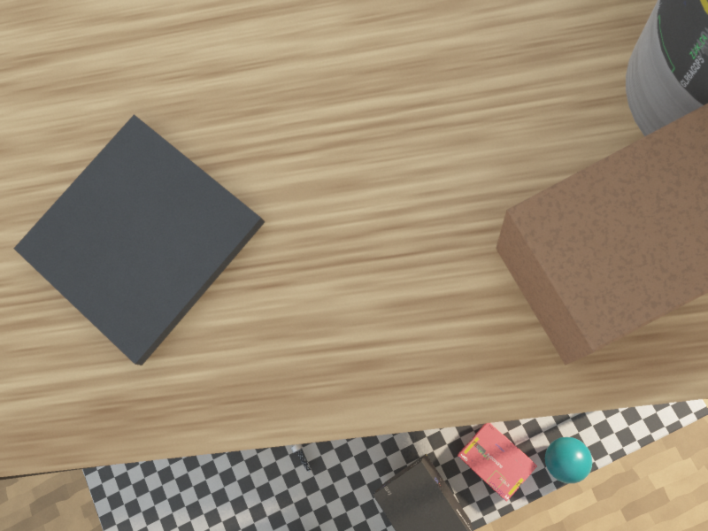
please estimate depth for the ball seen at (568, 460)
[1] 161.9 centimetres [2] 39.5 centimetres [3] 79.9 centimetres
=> 3
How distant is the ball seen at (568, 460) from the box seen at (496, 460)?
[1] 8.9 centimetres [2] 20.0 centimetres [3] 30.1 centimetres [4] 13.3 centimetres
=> 1
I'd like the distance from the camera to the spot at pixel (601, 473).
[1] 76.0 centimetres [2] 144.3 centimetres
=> 2
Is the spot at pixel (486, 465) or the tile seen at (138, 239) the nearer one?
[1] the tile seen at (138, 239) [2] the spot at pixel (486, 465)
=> 1
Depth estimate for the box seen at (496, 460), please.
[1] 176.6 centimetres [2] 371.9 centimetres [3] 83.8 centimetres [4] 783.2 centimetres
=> 3
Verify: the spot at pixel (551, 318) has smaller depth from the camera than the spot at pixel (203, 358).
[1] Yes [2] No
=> 1
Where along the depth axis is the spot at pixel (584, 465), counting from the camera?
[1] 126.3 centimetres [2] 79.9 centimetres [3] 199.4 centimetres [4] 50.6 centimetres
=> 2
